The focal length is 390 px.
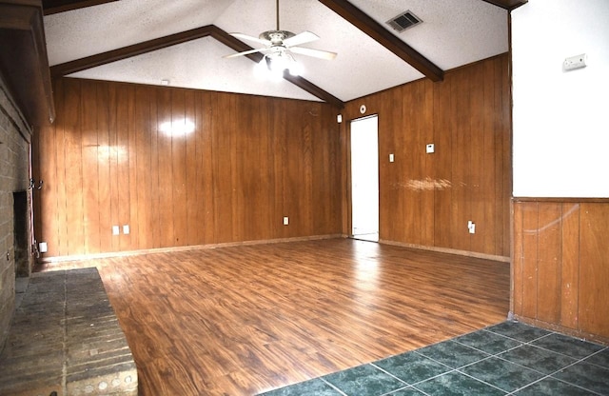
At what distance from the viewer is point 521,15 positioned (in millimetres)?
2688

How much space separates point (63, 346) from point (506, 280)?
3750mm

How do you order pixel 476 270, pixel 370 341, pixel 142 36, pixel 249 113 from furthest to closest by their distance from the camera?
pixel 249 113, pixel 142 36, pixel 476 270, pixel 370 341

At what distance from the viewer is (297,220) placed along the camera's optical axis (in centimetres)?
715

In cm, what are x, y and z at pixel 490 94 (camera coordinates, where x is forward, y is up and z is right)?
(497, 131, 237)

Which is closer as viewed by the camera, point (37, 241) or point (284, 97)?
point (37, 241)

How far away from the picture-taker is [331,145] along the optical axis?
7.50 metres

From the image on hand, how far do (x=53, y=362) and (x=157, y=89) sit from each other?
198 inches

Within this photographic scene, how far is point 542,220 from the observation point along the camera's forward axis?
2.63 meters

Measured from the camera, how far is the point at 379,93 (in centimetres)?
659

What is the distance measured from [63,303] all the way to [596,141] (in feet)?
11.4

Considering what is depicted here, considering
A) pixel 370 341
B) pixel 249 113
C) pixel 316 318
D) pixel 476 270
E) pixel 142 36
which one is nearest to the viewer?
pixel 370 341

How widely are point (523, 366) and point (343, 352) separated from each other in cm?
95

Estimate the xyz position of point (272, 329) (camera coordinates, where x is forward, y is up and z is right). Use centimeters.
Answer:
(265, -89, -22)

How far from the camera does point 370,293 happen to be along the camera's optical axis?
349cm

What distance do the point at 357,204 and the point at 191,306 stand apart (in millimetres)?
5176

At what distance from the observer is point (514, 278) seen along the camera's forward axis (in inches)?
110

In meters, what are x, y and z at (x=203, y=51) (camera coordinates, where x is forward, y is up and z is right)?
(6.03, 2.26, -1.57)

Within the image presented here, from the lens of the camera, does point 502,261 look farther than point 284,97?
No

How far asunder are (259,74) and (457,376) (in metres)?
5.66

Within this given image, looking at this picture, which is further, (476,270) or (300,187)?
(300,187)

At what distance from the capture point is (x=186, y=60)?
598 cm

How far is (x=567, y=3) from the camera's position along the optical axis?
245 cm
